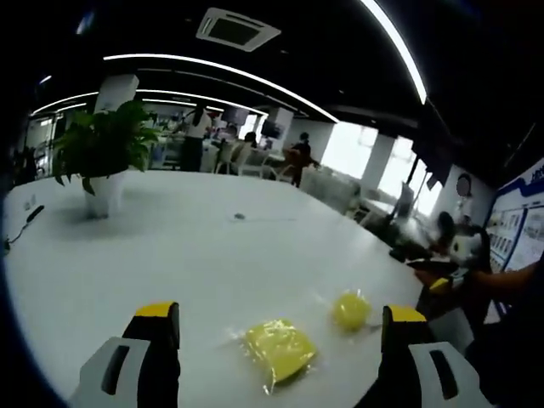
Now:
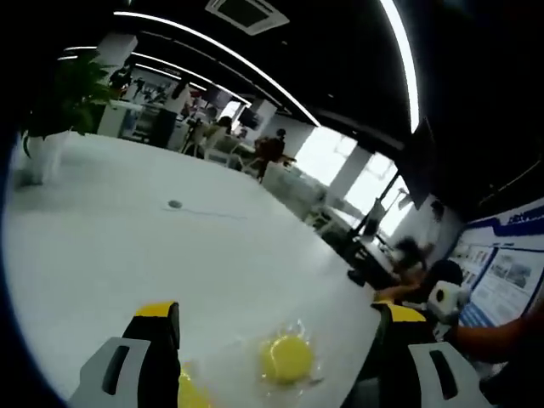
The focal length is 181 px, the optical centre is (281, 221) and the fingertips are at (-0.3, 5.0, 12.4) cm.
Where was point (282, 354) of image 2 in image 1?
[348, 304]
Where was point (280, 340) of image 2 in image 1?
[345, 296]
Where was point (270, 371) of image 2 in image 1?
[342, 318]
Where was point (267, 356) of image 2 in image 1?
[338, 308]
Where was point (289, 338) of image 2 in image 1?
[351, 295]
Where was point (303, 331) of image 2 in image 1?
[359, 291]
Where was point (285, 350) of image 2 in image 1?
[349, 302]
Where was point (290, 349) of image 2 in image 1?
[353, 301]
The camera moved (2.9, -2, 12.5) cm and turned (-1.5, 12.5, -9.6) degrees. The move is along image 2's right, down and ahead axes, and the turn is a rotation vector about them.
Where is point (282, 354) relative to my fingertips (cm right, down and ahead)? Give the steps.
Match in image 1: (348, 304)
Lens distortion: too large to triangulate
Estimated depth ≈ 20.4 cm
Right of the camera ≈ 0.2 cm
Down from the camera ≈ 18.7 cm
From the fingertips = (right, down, depth) − fingertips = (0.2, 18.7, 20.4) − (-0.3, 5.0, 12.4) = (0.5, 13.7, 8.0) cm
Would closing now pinch that exact spot? no
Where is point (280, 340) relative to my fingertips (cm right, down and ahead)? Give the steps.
Match in image 1: (345, 296)
Lens distortion: too large to triangulate
Estimated depth ≈ 22.7 cm
Right of the camera ≈ -0.2 cm
Down from the camera ≈ 17.7 cm
From the fingertips = (right, down, depth) − fingertips = (-0.2, 17.7, 22.7) − (-0.3, 5.0, 12.4) = (0.1, 12.7, 10.3) cm
Would closing now pinch that exact spot? no
